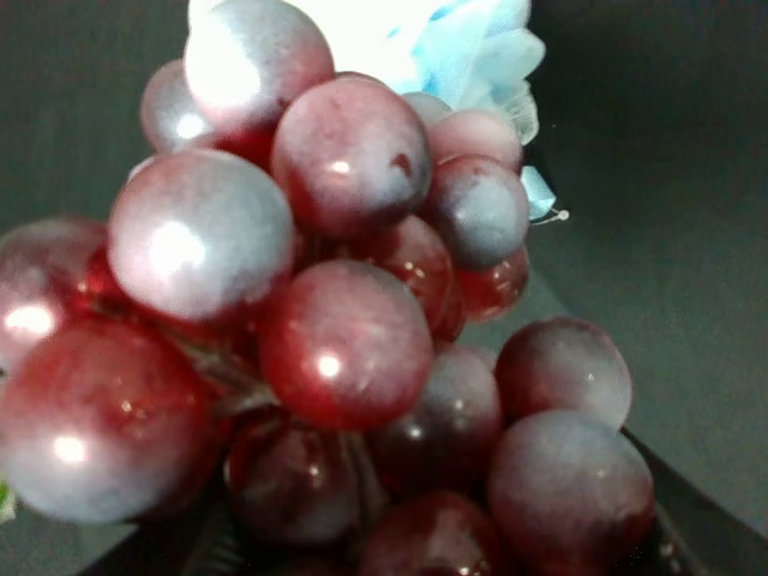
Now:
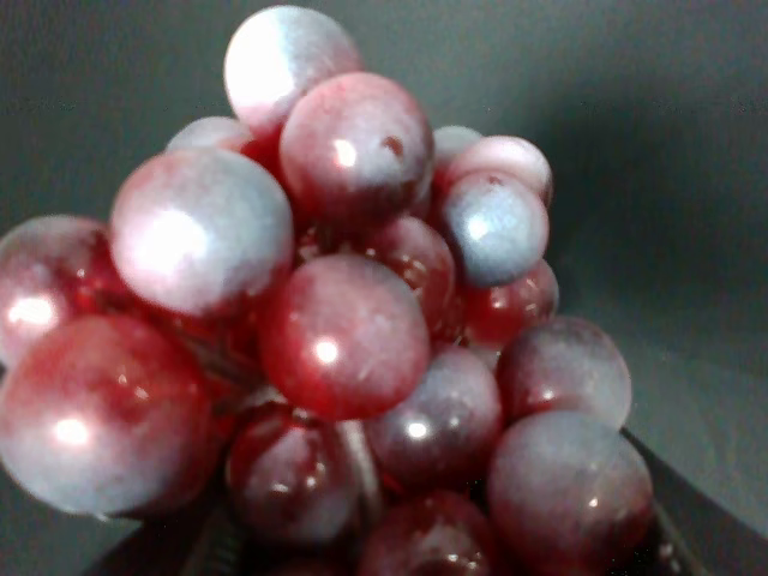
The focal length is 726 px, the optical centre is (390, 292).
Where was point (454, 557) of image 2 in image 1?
moved
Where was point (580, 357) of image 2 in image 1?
moved
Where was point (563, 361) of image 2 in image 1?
moved
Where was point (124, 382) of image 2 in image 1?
moved
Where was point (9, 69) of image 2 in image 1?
out of view
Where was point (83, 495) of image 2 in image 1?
moved
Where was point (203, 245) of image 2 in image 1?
moved
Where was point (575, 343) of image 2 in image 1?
moved
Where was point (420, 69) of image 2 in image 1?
out of view
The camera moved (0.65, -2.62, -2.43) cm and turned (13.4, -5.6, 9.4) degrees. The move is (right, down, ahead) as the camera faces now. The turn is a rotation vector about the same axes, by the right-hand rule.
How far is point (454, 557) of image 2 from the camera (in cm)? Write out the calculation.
In image 1: it moved, so can't triangulate
Estimated depth: about 8.5 cm
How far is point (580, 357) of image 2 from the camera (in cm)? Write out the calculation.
In image 1: it moved, so can't triangulate
Estimated depth: about 10.1 cm
